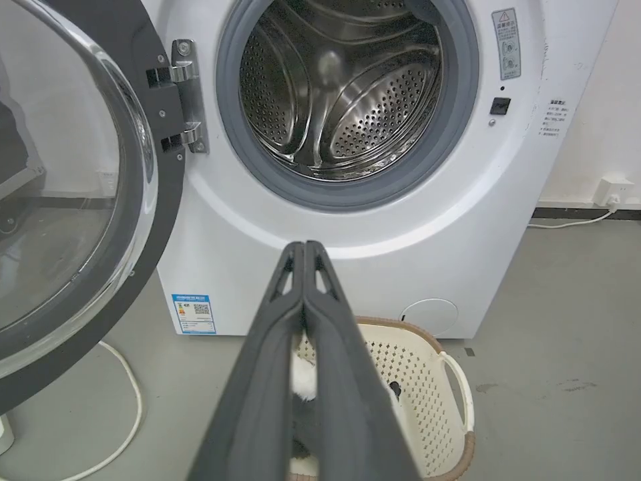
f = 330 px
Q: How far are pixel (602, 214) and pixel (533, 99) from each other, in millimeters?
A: 1005 mm
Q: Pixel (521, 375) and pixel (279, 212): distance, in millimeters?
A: 571 mm
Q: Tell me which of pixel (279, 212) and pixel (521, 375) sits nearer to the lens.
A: Pixel (279, 212)
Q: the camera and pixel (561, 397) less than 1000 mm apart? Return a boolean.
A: True
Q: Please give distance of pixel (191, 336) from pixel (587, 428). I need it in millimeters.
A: 759 mm
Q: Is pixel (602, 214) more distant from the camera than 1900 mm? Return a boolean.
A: False
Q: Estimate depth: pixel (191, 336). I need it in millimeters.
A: 686 mm
